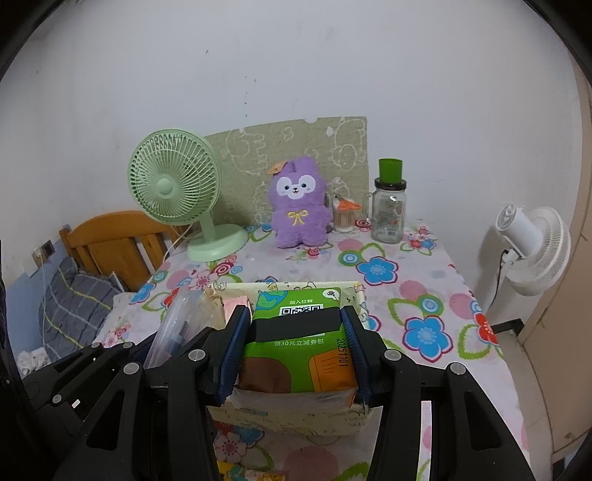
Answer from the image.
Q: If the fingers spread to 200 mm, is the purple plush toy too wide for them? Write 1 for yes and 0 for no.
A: 0
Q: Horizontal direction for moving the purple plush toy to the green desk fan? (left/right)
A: left
